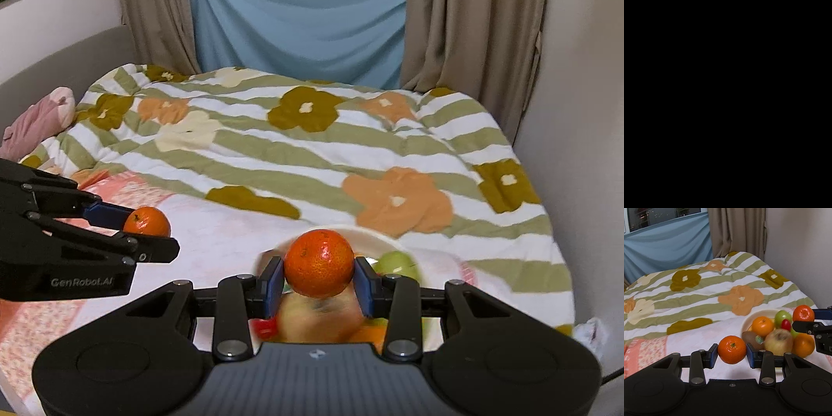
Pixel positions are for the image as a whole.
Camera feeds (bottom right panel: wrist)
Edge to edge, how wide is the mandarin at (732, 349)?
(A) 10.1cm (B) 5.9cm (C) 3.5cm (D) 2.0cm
(C)
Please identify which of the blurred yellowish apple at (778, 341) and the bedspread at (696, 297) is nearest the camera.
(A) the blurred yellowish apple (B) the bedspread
(A)
